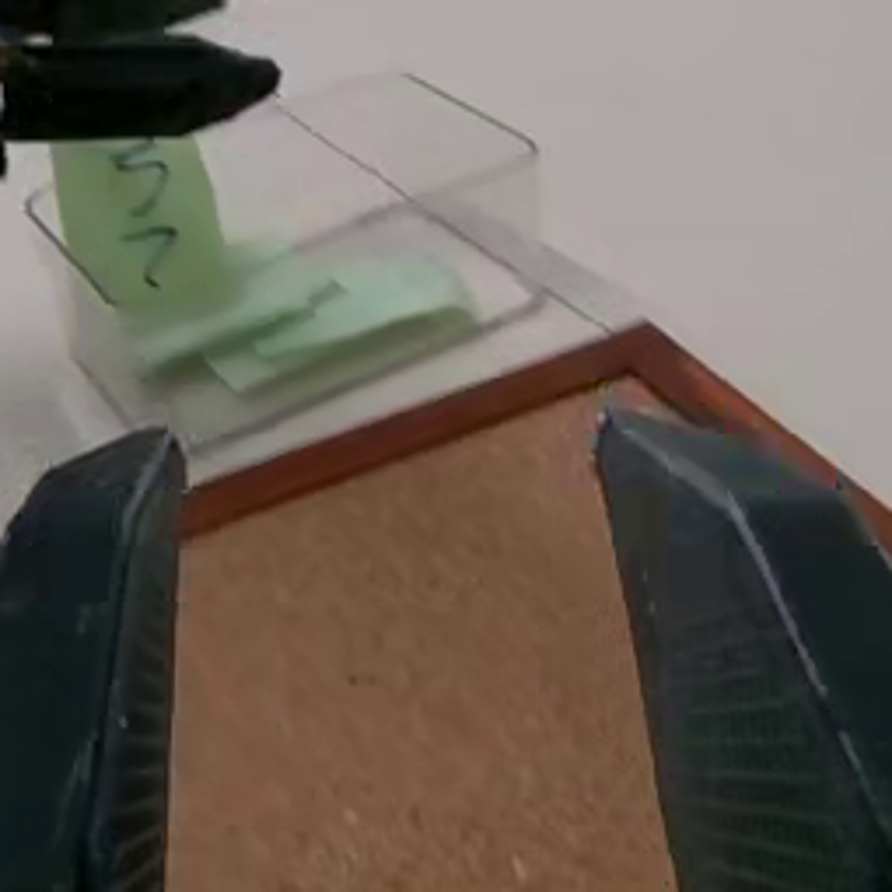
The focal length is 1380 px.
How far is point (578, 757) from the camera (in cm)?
28.6
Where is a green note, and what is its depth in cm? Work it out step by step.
Pixel: (141, 218)
Edge pixels: (64, 232), (217, 216)
Size in pixels = sqrt((217 - 64)**2 + (232 - 216)**2) = 154 px
Physical size ~ 5.1 cm
Depth = focal length * physical size / size in pixels = 1380 * 5.1 / 154 = 45.7 cm
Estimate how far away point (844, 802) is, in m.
0.06
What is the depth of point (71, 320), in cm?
45.5
